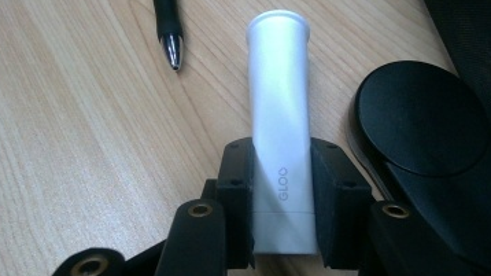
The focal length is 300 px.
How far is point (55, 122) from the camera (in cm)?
12.4
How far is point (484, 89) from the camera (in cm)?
11.1
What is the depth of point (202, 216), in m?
0.069
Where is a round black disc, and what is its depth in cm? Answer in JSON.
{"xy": [413, 116], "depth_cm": 10.7}
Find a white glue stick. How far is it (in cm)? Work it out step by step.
Pixel: (279, 124)
Endpoints: (272, 11), (288, 252)
Size in pixels = sqrt((288 - 272)^2 + (252 - 11)^2) = 242 px
True size: about 7.7 cm
Distance from the camera = focal length * true size / size in pixels = 300 * 7.7 / 242 = 9.5 cm
